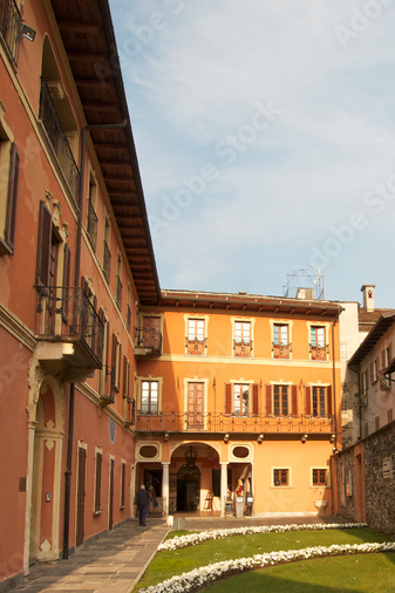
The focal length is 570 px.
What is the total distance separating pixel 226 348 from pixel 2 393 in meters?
21.5

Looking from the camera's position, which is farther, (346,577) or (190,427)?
(190,427)

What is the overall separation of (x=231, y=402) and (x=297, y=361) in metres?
4.12

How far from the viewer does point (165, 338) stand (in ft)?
95.8

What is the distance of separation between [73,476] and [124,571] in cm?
326

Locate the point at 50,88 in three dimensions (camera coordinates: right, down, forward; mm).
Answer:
(-2766, -3897, 12627)

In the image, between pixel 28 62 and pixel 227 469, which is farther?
pixel 227 469

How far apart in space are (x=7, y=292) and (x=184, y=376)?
67.0 feet

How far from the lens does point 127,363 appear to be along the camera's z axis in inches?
927

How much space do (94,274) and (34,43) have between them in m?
6.03

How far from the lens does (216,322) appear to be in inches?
1173

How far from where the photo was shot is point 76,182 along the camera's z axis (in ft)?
45.7

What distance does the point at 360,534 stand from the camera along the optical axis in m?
14.3

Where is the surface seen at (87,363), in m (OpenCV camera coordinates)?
(-2.11, 1.37, 11.31)

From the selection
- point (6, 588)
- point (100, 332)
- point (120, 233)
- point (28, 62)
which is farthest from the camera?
point (120, 233)

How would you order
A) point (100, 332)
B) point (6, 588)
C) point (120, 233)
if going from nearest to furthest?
point (6, 588), point (100, 332), point (120, 233)

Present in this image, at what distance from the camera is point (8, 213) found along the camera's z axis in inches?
354

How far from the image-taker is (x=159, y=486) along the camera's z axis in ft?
96.6

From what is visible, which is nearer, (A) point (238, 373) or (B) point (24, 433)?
(B) point (24, 433)

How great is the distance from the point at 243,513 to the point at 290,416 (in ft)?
17.9

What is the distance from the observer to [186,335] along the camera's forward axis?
96.3 feet

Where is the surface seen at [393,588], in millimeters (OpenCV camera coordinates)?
(2679, 4020, 6978)

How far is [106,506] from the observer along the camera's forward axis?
16.9 metres
